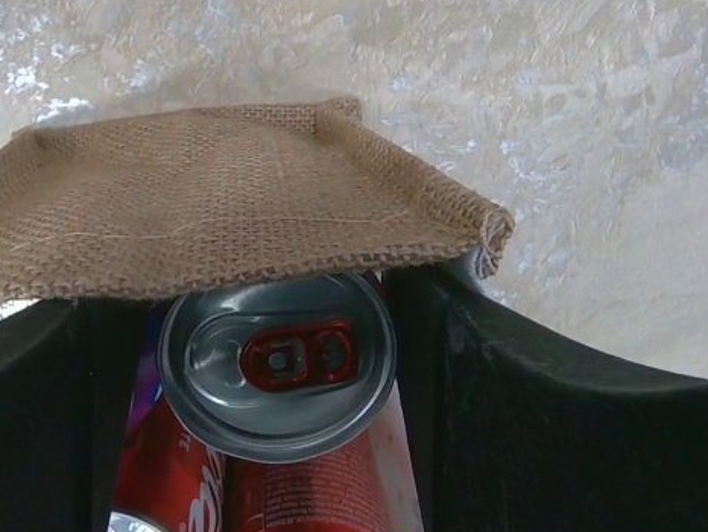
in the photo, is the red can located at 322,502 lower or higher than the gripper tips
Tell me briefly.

The red can located at 322,502 is lower in the photo.

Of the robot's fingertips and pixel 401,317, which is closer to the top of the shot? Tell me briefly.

The robot's fingertips are nearer the top of the shot than pixel 401,317.

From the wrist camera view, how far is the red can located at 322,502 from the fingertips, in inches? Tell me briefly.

Looks like 3 inches.

